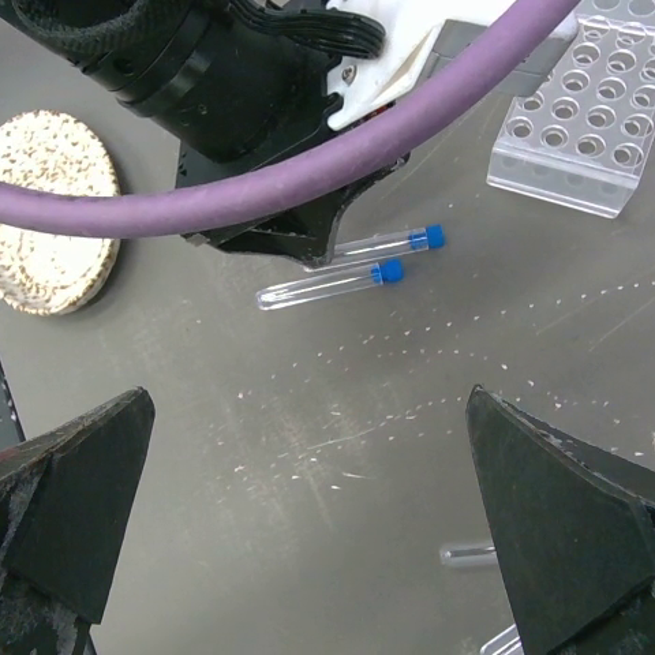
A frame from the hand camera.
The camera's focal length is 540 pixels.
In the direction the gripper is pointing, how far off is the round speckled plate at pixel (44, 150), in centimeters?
Estimated 26.8 cm.

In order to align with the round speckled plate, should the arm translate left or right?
It's left for the round speckled plate.

